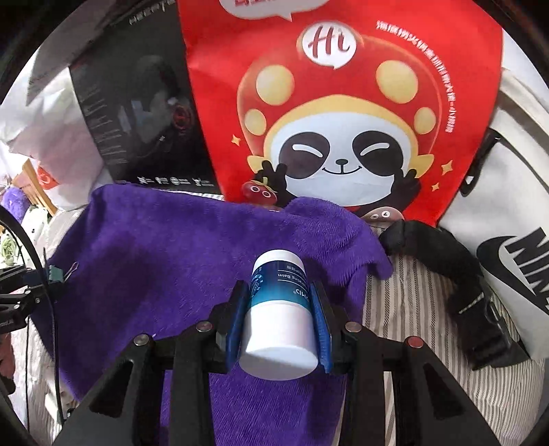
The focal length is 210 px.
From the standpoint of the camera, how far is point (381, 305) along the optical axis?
5.77 inches

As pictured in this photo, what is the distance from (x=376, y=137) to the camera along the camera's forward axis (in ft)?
0.404

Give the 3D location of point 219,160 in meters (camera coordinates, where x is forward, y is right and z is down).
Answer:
(0.177, -0.053, -0.065)

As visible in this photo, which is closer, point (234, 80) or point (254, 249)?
point (234, 80)

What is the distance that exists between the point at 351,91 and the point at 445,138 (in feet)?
0.254

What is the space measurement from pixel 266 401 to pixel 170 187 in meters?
0.252

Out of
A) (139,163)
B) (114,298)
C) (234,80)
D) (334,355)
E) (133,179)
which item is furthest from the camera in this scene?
(133,179)

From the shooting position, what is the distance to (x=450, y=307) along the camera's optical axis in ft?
0.426

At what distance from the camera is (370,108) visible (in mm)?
110

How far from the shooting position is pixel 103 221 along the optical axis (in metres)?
0.208

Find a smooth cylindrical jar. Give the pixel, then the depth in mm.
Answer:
(280, 308), 87 mm

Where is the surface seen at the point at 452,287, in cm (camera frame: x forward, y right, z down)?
(14.1, 16.1, 5.0)

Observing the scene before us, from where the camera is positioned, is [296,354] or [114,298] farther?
[114,298]

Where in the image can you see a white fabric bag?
(514, 206)

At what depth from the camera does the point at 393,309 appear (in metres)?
0.143

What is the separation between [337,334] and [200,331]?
0.052 meters

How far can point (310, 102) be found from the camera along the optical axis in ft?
0.387

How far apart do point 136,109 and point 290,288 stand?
0.229 metres

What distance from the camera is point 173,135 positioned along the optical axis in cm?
17.9
